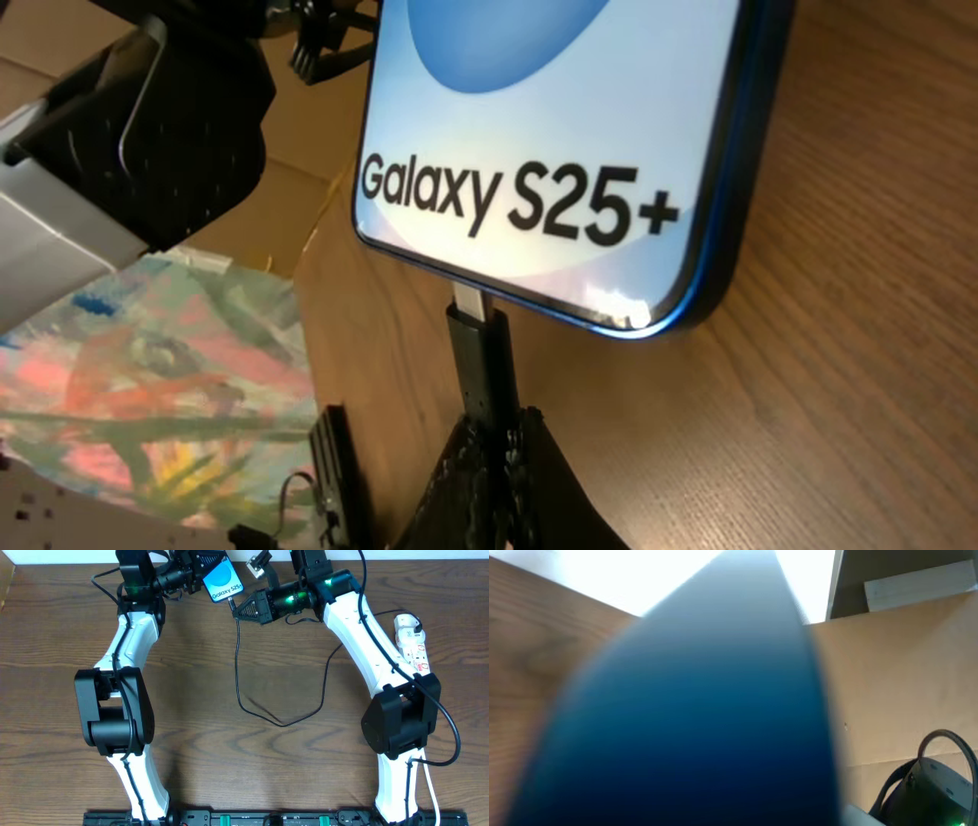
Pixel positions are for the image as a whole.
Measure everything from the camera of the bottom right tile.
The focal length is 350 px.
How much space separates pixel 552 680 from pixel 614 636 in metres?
0.162

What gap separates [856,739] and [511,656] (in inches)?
30.76

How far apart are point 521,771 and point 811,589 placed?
0.592 metres

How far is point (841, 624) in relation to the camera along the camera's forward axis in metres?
0.901

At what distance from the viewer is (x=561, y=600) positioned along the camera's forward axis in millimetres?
451

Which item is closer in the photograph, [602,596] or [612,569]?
[612,569]

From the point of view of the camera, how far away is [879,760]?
876 mm

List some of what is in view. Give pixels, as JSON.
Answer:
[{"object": "phone", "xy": [686, 726]}]

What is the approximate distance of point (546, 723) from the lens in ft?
1.295

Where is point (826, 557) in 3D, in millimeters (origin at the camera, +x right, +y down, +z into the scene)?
(150, -212, 542)

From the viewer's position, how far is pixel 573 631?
0.464 meters

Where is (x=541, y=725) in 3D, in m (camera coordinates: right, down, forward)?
(-0.206, 0.040, 0.388)

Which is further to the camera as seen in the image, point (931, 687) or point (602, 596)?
point (931, 687)

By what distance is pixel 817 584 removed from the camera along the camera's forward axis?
2.260ft

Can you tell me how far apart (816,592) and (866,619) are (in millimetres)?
220

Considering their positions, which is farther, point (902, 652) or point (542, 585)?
point (902, 652)

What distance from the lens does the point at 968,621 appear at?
81.4cm

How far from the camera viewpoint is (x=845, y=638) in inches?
35.35
